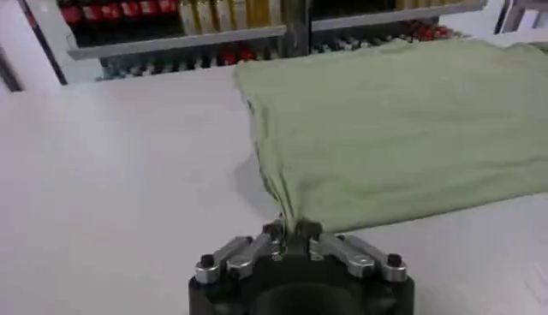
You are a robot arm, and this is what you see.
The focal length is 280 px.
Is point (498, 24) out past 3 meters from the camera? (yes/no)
No

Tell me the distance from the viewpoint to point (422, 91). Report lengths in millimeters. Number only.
434

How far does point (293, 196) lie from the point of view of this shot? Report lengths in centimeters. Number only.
26.0

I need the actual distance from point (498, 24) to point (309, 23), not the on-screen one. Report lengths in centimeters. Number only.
93.0

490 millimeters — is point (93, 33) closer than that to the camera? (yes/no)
No

